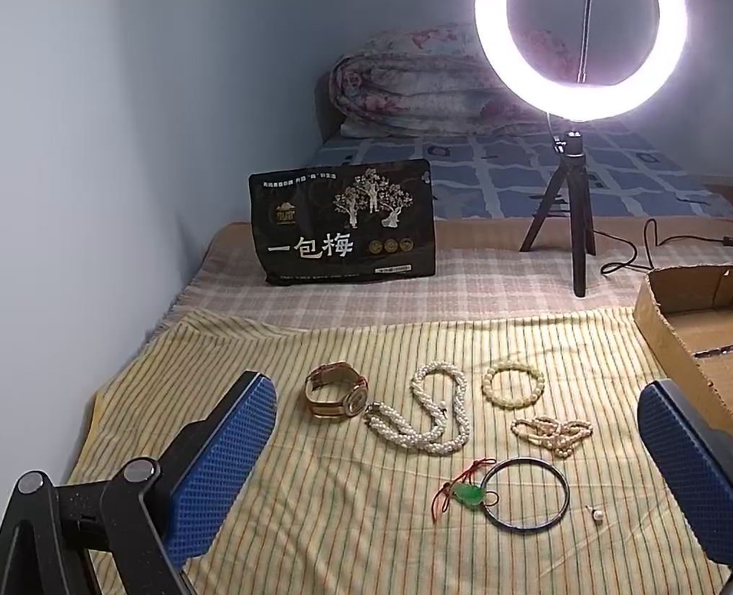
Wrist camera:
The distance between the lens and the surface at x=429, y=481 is 331 millimeters.
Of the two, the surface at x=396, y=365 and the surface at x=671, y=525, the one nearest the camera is the surface at x=671, y=525.
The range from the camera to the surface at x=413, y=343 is 471 millimeters.
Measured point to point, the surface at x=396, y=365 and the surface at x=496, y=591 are 245 millimeters apart.
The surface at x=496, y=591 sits 247 millimeters from the camera.
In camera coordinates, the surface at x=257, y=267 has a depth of 641 millimeters.
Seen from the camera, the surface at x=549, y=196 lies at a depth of 536 millimeters.
